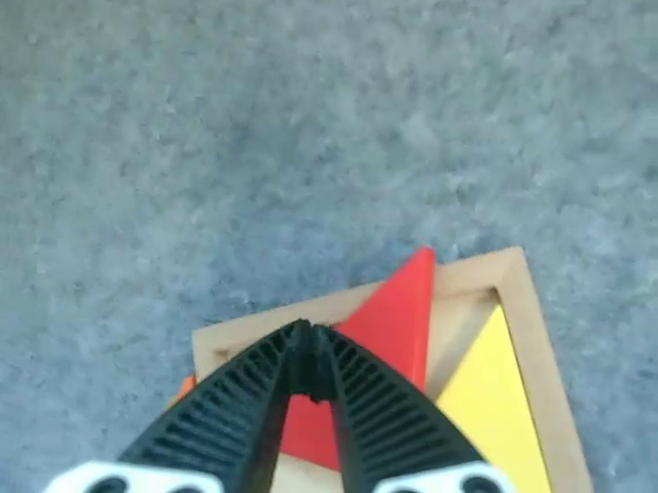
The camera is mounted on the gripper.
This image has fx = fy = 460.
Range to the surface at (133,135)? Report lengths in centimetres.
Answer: 21.7 cm
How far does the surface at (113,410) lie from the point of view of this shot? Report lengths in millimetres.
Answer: 198 mm
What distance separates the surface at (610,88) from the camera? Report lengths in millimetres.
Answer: 142 mm
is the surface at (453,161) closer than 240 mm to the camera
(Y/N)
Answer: Y
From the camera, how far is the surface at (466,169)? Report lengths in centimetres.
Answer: 15.5 cm
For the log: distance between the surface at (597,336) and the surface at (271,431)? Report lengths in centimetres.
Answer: 9.6 cm
